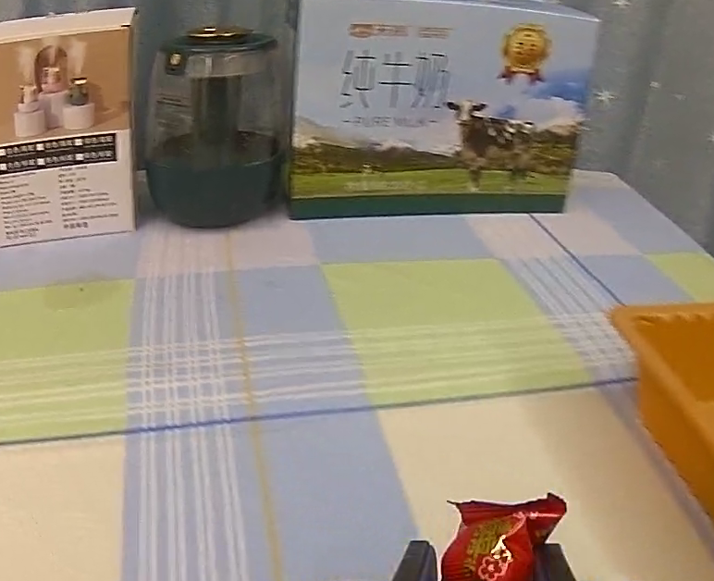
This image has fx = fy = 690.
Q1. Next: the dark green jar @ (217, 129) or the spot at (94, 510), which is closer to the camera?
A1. spot at (94, 510)

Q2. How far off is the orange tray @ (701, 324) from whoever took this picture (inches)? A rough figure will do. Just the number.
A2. 16

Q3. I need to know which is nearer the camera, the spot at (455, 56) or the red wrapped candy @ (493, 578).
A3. red wrapped candy @ (493, 578)

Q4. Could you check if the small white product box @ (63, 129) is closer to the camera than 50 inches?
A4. yes

